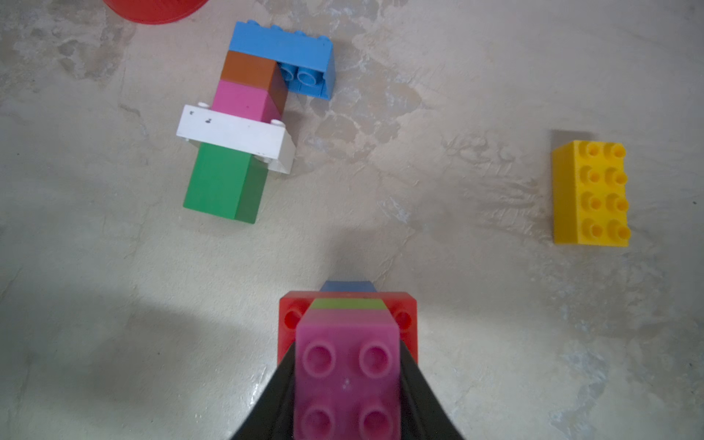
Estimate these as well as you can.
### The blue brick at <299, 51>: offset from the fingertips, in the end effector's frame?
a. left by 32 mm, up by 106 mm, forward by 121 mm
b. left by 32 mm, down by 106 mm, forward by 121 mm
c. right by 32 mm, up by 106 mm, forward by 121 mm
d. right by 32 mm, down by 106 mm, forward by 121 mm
a

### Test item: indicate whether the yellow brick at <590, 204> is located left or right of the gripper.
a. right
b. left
a

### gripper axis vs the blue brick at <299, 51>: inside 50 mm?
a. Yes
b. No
b

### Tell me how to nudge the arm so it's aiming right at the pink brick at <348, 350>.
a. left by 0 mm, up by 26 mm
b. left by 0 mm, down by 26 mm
a

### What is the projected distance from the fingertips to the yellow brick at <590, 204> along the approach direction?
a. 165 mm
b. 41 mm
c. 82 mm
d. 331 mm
c

